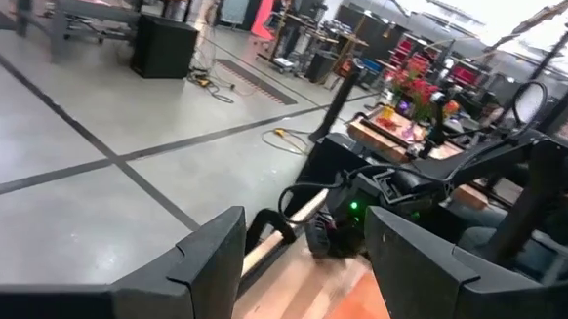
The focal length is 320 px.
**Question:** How far off is the point at (473, 40) from whoever took this picture? A rough figure will do.
**Answer:** The point at (473, 40) sits about 14 ft away.

**Question:** How far off is the point at (125, 40) from whoever took this picture? A rough figure will do.
**Answer:** The point at (125, 40) sits about 11 ft away.

**Question:** How far off is the point at (284, 104) from whoever took this picture? A rough figure will do.
**Answer:** The point at (284, 104) sits about 14 ft away.

**Question:** How far off is the point at (79, 254) from whoever took this picture? A rough figure will do.
**Answer:** The point at (79, 254) sits about 4 ft away.

**Question:** How far off is the point at (101, 215) from whoever took this picture? A rough figure will do.
**Answer:** The point at (101, 215) sits about 5 ft away.

